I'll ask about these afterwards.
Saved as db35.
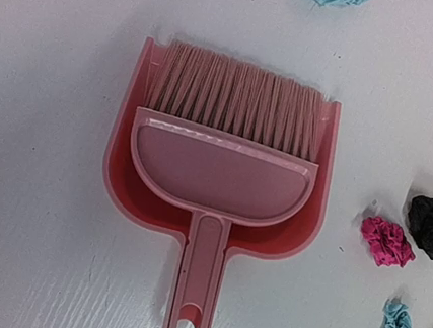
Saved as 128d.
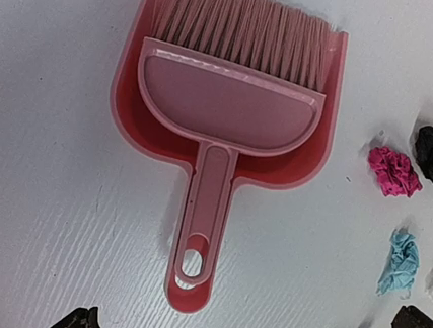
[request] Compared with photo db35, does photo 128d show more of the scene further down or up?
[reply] Down
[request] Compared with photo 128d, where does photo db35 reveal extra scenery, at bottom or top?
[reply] Top
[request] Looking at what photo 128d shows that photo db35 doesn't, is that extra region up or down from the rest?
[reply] Down
